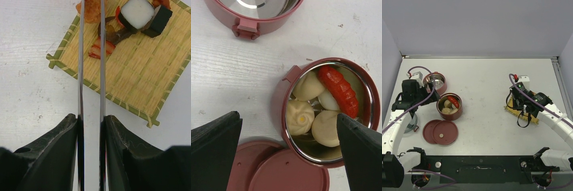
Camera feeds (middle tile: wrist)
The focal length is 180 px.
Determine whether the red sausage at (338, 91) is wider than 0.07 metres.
No.

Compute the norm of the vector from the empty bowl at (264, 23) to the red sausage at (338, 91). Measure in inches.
5 inches.

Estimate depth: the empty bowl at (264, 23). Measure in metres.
0.23 metres.

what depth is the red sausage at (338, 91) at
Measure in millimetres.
239 millimetres.

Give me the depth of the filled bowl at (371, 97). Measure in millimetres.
251 millimetres.

